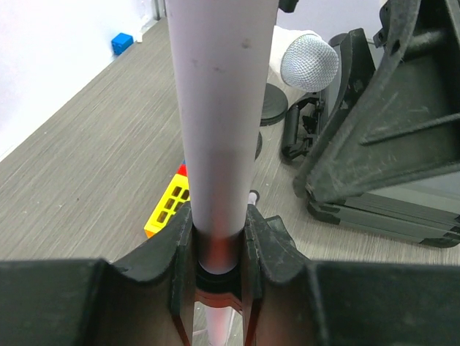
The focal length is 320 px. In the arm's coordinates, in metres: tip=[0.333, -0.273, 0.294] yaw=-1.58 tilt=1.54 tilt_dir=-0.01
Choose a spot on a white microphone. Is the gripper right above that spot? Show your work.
White microphone: pixel (303, 63)
Going straight down, the gripper lands at: (224, 335)
Gap right in the image: about 0.070 m
Gap up in the image: about 0.151 m
Image right, in the arm's axes = (cos(yaw), sin(yaw)) = (cos(-1.58), sin(-1.58)) = (-0.009, -1.000)
Image up, in the arm's axes = (-sin(yaw), cos(yaw)) = (1.000, -0.009)
Move = gap right * image right + gap up * image up = 0.070 * (-0.009, -1.000) + 0.151 * (1.000, -0.009) = (0.150, -0.071) m
Target = tip + move = (0.333, -0.273) + (0.150, -0.071) = (0.483, -0.344) m
Distance to move = sqrt(0.150^2 + (-0.071)^2) = 0.166 m
Lined up (within 0.02 m)? 0.166 >= 0.02, so no
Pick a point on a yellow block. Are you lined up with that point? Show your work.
Yellow block: pixel (174, 199)
Going straight down, the gripper lands at: (224, 335)
Gap right in the image: about -0.066 m
Gap up in the image: about 0.162 m
Image right, in the arm's axes = (cos(yaw), sin(yaw)) = (cos(-1.58), sin(-1.58)) = (-0.009, -1.000)
Image up, in the arm's axes = (-sin(yaw), cos(yaw)) = (1.000, -0.009)
Move = gap right * image right + gap up * image up = -0.066 * (-0.009, -1.000) + 0.162 * (1.000, -0.009) = (0.163, 0.065) m
Target = tip + move = (0.333, -0.273) + (0.163, 0.065) = (0.496, -0.208) m
Distance to move = sqrt(0.163^2 + 0.065^2) = 0.175 m
Lined up (within 0.02 m)? 0.175 >= 0.02, so no
